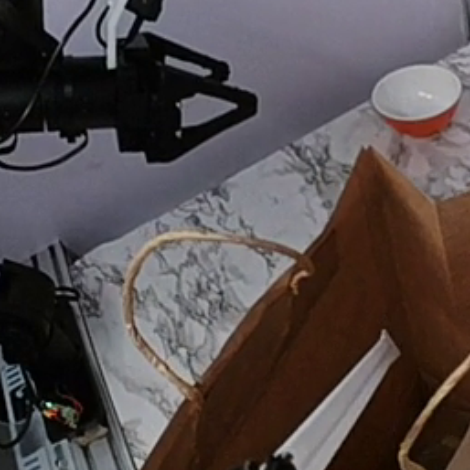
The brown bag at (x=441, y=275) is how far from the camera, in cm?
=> 34.0 centimetres
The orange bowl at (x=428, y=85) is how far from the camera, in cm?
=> 82.0 centimetres
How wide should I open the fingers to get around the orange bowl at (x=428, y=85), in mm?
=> 113 millimetres
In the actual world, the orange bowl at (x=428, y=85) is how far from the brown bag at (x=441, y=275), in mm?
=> 527 millimetres
